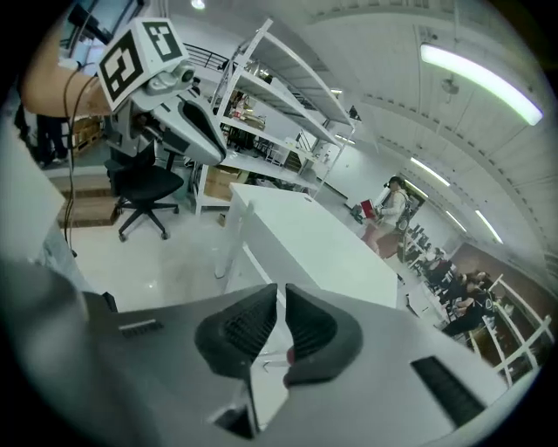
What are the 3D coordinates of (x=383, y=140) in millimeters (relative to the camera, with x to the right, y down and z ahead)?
(3587, -2708, 3428)

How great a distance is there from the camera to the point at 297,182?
204.3 cm

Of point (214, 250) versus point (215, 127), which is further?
point (214, 250)

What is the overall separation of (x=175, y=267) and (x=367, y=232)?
2.711 meters

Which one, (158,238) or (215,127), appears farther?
(158,238)

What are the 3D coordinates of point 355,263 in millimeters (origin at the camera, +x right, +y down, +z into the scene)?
(324, 193, 499)

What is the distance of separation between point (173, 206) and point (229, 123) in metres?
1.025

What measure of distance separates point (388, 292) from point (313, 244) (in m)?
0.404

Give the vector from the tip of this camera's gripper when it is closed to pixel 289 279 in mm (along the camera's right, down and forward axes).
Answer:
(26, 77, 153)

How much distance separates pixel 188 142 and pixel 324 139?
2566mm

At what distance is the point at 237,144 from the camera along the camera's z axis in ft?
9.230

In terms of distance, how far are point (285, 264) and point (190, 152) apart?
246mm

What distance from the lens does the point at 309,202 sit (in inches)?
33.41

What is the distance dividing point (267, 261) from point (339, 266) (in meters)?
0.296

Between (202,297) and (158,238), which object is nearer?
(202,297)

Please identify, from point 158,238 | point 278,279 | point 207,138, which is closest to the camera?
point 207,138

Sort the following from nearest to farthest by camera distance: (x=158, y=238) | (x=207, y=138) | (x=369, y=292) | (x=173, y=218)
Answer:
1. (x=207, y=138)
2. (x=369, y=292)
3. (x=158, y=238)
4. (x=173, y=218)

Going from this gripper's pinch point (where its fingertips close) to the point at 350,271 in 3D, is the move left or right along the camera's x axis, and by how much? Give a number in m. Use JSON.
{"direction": "right", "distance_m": 0.278}

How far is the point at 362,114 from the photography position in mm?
2510

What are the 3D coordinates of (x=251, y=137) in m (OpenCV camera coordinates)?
(-0.645, -1.842, 2.677)

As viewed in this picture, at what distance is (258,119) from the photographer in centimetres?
110.0

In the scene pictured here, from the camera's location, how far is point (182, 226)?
3.765 ft

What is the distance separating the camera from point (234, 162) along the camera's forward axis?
127.5cm

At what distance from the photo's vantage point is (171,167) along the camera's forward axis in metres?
1.004

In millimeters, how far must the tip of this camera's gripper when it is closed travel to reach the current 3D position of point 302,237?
394

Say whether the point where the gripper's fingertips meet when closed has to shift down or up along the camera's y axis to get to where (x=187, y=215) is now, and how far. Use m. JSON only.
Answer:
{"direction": "up", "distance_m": 0.086}

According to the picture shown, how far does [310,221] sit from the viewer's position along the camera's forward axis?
2.096 ft
